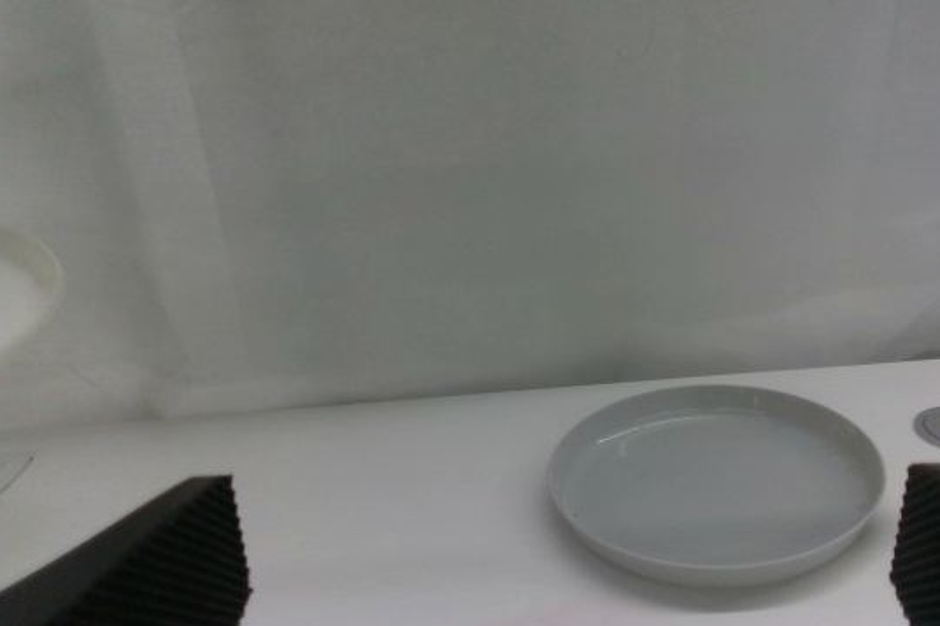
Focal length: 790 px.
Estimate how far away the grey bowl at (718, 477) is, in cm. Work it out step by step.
Real size ≈ 18.2 cm
Edge pixels: (549, 485), (884, 485)
Apparent size = 884 - 549 = 335 px
Depth = focal length · real size / apparent size = 790 · 18.2 / 335 = 42.9 cm
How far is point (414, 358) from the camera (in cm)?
62.1
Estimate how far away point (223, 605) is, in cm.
11.1
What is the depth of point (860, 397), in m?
0.55
